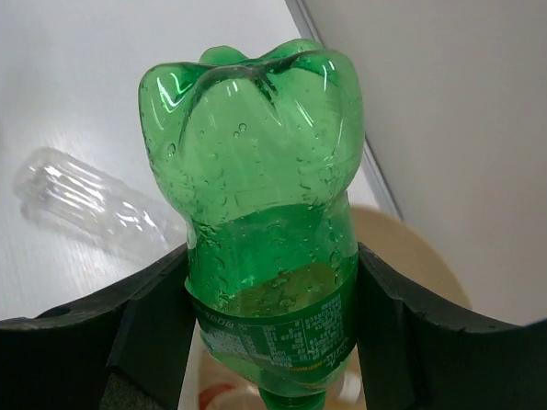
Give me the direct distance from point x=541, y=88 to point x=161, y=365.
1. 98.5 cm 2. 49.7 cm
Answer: 2
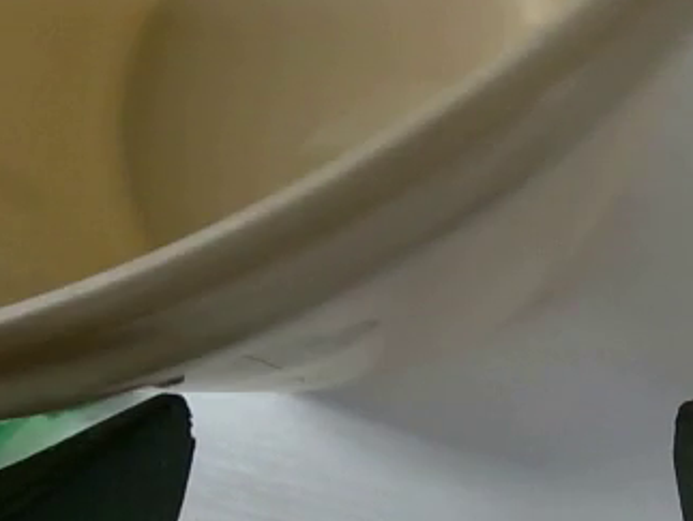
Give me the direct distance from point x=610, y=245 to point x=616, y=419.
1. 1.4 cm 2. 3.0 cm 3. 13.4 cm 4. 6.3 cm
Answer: 4
